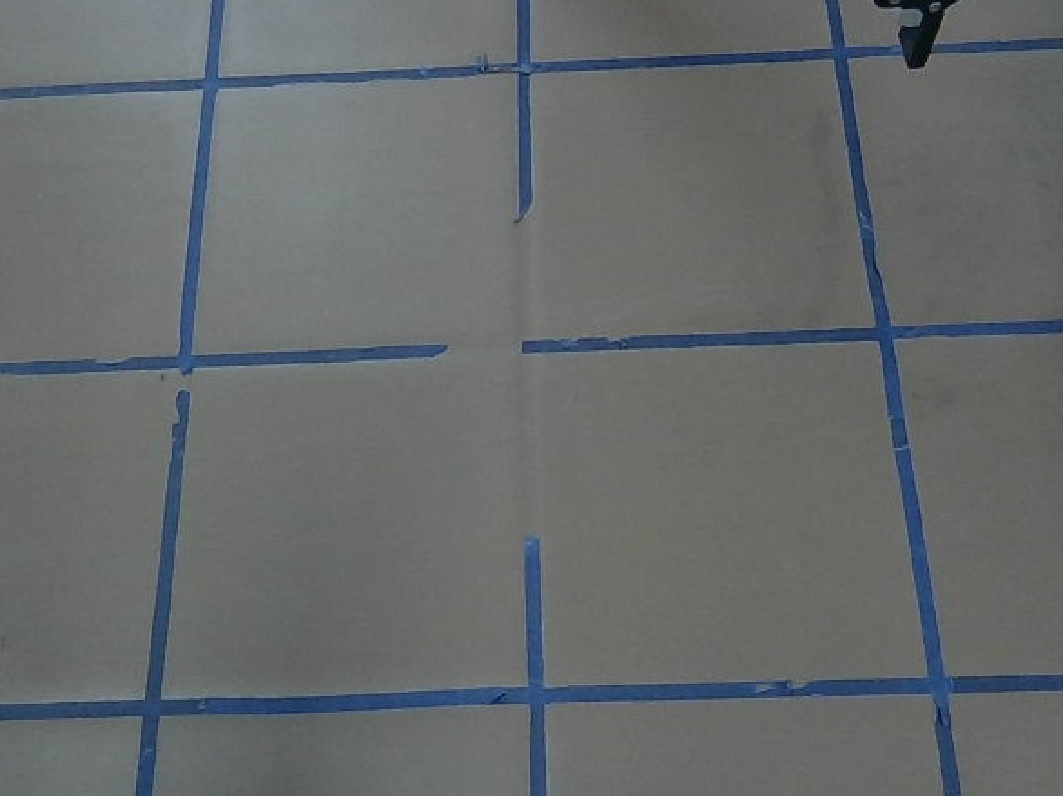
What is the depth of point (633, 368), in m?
0.871
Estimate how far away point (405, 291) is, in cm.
90.8
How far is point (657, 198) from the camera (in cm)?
93.2
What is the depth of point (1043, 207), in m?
0.905
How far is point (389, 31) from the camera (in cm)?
100.0
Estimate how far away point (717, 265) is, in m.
0.905
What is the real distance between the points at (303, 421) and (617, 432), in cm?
21.5
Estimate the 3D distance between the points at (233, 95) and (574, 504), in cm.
42.5
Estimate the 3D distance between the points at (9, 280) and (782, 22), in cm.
61.9
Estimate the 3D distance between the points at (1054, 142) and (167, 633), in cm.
71.5
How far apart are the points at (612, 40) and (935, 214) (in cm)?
27.9
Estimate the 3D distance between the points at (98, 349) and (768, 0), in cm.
57.4
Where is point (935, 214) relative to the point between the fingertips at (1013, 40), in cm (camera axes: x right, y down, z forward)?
8.1, 3.8, 33.8
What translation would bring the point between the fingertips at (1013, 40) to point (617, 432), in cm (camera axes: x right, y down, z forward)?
-15.2, 19.1, 28.7
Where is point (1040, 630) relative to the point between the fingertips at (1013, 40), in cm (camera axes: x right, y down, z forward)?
10.2, 31.0, 21.1
